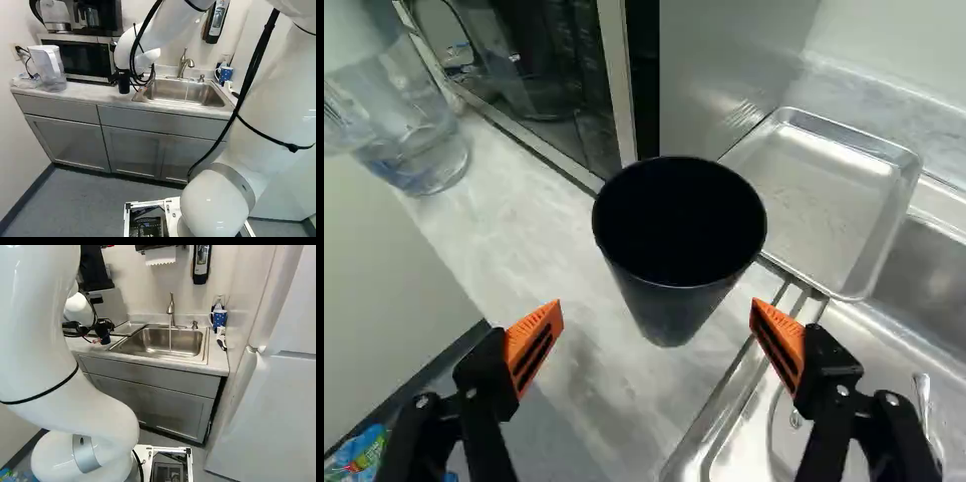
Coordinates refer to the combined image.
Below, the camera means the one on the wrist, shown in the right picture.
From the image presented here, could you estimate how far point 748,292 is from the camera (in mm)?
279

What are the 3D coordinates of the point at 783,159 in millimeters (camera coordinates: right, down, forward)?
(215, -156, 397)

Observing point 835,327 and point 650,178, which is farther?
point 835,327

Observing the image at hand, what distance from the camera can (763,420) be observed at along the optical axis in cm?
21.8

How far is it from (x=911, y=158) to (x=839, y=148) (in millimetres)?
98

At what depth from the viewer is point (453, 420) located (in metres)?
0.101

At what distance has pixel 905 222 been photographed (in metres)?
0.338

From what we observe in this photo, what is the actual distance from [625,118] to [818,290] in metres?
0.251

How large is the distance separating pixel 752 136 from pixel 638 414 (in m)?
0.428

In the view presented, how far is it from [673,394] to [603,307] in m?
0.118

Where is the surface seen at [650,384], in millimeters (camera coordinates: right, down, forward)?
(-5, 130, 236)

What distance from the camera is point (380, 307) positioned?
75.2cm

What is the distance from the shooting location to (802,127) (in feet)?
1.419

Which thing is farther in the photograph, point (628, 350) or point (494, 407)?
point (628, 350)

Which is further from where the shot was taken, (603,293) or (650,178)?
(603,293)

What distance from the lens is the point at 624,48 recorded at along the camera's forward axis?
14.6 centimetres

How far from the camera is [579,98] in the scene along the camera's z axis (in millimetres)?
214
